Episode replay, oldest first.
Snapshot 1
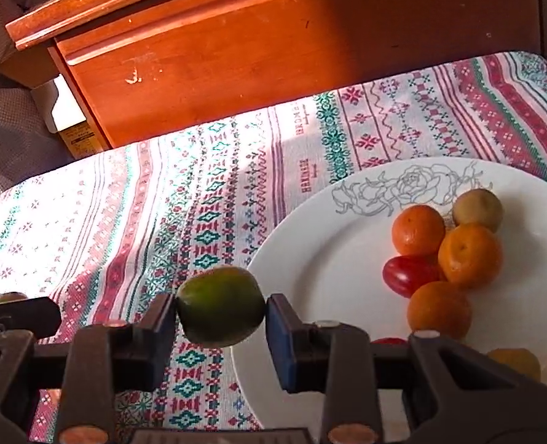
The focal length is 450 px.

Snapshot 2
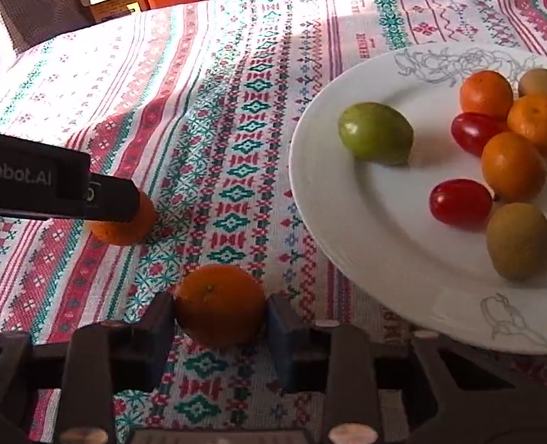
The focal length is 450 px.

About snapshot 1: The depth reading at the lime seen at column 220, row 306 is 5.5 inches.
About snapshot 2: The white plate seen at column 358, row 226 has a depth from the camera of 7.2 inches.
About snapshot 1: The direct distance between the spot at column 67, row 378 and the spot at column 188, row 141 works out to 13.0 inches.
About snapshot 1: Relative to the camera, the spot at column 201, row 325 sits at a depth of 5.4 inches.
